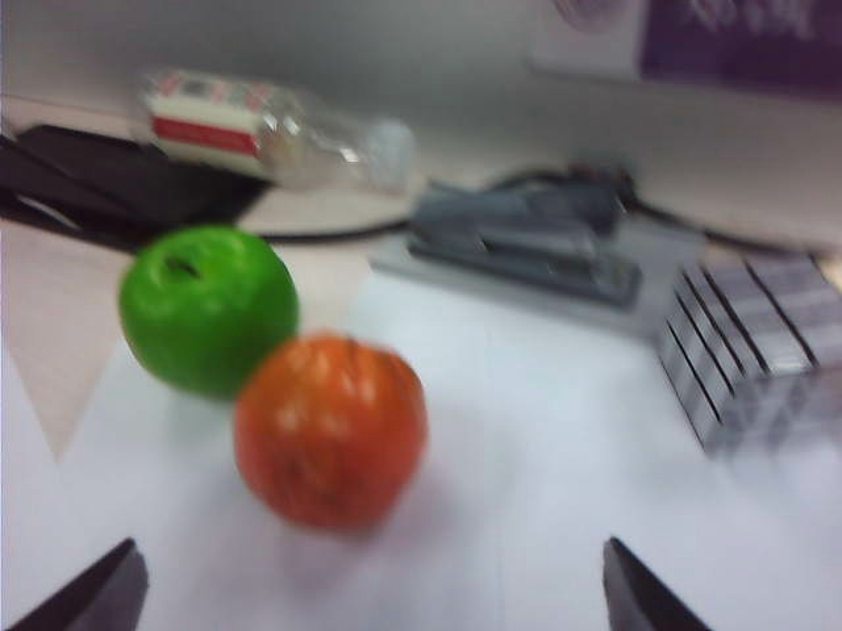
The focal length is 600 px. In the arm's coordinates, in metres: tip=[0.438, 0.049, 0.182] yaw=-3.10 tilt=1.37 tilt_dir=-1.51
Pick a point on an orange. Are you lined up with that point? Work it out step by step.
Orange: at (330, 429)
Going straight down, the gripper lands: below the picture
Gap right in the picture ≈ -0.035 m
Gap up in the picture ≈ 0.081 m
Picture right, in the arm's axes = (cos(yaw), sin(yaw)) = (cos(-3.10), sin(-3.10)) = (-0.999, -0.042)
Picture up, in the arm's axes = (-sin(yaw), cos(yaw)) = (0.042, -0.999)
Move = gap right × picture right + gap up × picture up = -0.035 × (-0.999, -0.042) + 0.081 × (0.042, -0.999) = (0.038, -0.079) m
Goal = tip + move = (0.438, 0.049) + (0.038, -0.079) = (0.476, -0.030) m
Length of the move = √(0.038² + (-0.079)²) = 0.088 m
Lined up (within 0.02 m)? 0.088 ≥ 0.02, so no
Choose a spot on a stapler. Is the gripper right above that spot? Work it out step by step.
Stapler: at (526, 245)
Going straight down, the gripper lands: below the picture
Gap right in the picture ≈ 0.049 m
Gap up in the picture ≈ 0.232 m
Picture right, in the arm's axes = (cos(yaw), sin(yaw)) = (cos(-3.10), sin(-3.10)) = (-0.999, -0.042)
Picture up, in the arm's axes = (-sin(yaw), cos(yaw)) = (0.042, -0.999)
Move = gap right × picture right + gap up × picture up = 0.049 × (-0.999, -0.042) + 0.232 × (0.042, -0.999) = (-0.039, -0.234) m
Goal = tip + move = (0.438, 0.049) + (-0.039, -0.234) = (0.399, -0.185) m
Length of the move = √((-0.039)² + (-0.234)²) = 0.237 m
Lined up (within 0.02 m)? 0.237 ≥ 0.02, so no
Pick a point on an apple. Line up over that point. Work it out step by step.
Apple: at (208, 306)
Going straight down, the gripper lands: below the picture
Gap right in the picture ≈ -0.099 m
Gap up in the picture ≈ 0.148 m
Picture right, in the arm's axes = (cos(yaw), sin(yaw)) = (cos(-3.10), sin(-3.10)) = (-0.999, -0.042)
Picture up, in the arm's axes = (-sin(yaw), cos(yaw)) = (0.042, -0.999)
Move = gap right × picture right + gap up × picture up = -0.099 × (-0.999, -0.042) + 0.148 × (0.042, -0.999) = (0.105, -0.144) m
Goal = tip + move = (0.438, 0.049) + (0.105, -0.144) = (0.543, -0.095) m
Length of the move = √(0.105² + (-0.144)²) = 0.178 m
Already lined up (within 0.02 m)? 0.178 ≥ 0.02, so no
